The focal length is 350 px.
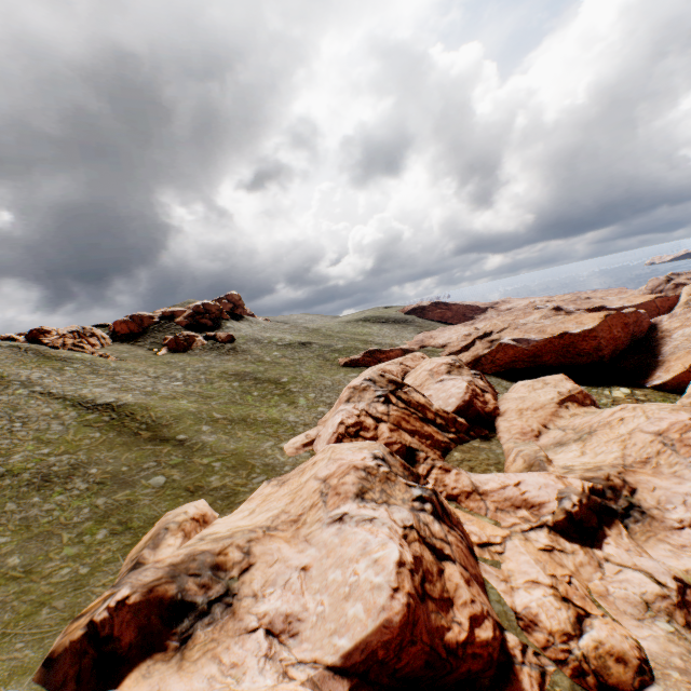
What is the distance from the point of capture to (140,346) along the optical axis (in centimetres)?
6681

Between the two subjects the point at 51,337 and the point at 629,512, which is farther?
the point at 51,337

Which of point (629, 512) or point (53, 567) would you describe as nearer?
point (53, 567)

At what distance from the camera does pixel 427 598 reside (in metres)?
15.0

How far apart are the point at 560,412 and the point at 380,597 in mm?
35784

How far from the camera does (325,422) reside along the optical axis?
39125 mm

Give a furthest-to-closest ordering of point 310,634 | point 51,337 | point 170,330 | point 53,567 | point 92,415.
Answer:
point 170,330 → point 51,337 → point 92,415 → point 53,567 → point 310,634

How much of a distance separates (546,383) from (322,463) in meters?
37.1

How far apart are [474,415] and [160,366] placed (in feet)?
158

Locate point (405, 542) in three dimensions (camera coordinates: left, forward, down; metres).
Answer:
(-2.92, 16.81, 9.59)

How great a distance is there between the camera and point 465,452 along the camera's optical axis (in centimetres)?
3462

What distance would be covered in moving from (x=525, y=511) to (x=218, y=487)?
929 inches

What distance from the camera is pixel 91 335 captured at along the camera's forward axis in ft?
205

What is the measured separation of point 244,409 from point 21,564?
78.5 ft

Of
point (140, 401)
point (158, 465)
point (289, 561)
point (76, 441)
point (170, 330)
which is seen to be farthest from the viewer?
point (170, 330)

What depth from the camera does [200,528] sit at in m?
22.3

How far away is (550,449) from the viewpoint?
34.3m

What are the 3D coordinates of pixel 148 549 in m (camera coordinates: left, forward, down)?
(10.94, 19.19, 11.30)

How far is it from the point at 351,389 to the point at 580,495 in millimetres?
21917

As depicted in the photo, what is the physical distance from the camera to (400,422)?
110 feet

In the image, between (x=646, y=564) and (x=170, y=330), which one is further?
(x=170, y=330)

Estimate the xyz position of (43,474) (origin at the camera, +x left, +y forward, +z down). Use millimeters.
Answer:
(23501, 26906, 10048)

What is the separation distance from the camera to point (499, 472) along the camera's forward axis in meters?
31.5
